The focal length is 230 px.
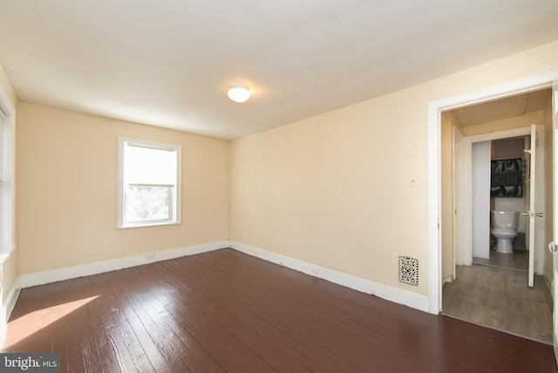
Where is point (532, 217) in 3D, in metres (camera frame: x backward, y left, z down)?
(-2.97, -3.21, 0.39)

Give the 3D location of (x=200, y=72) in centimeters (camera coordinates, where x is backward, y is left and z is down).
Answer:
(-230, 77, -112)

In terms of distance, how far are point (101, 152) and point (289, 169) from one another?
2999 millimetres

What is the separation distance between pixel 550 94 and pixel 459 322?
285 centimetres

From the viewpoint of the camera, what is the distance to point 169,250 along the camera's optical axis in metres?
4.37

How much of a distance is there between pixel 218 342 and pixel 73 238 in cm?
294

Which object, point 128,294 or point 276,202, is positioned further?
point 276,202

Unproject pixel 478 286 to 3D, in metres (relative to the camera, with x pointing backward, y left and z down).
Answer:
(-3.14, -2.66, 1.33)

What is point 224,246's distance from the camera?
520cm

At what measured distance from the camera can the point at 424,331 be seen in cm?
214

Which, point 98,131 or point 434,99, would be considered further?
point 98,131

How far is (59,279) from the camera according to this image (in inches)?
130

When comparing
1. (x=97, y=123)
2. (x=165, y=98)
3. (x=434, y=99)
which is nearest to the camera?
(x=434, y=99)

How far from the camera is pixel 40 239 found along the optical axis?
3.20 metres

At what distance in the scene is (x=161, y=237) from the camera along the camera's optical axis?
170 inches

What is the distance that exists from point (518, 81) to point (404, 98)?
0.92 meters

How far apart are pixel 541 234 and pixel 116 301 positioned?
18.9 feet

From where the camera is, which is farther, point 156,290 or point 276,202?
point 276,202

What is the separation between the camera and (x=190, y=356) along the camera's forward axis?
1.82 m

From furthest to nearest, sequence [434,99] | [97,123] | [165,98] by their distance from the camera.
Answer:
[97,123] → [165,98] → [434,99]

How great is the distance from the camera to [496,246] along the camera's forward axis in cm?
496

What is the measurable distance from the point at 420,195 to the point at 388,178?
39cm

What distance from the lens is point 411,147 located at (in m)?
2.64
